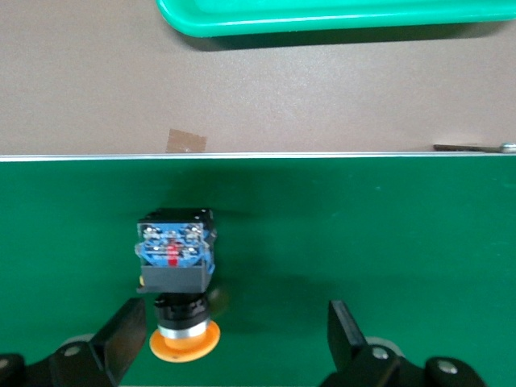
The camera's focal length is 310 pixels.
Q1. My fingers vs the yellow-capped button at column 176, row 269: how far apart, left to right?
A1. 1.2 in to the left

